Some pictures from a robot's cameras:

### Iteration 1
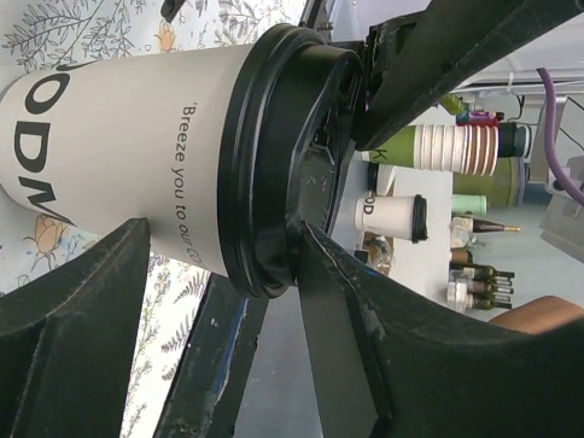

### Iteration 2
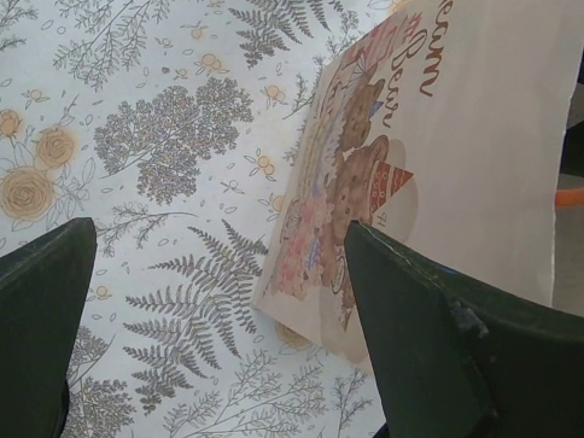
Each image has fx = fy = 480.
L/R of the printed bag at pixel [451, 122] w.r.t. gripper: right
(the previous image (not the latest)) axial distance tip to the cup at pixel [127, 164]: 1.3 cm
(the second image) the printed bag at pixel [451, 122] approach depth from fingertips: 5.0 cm
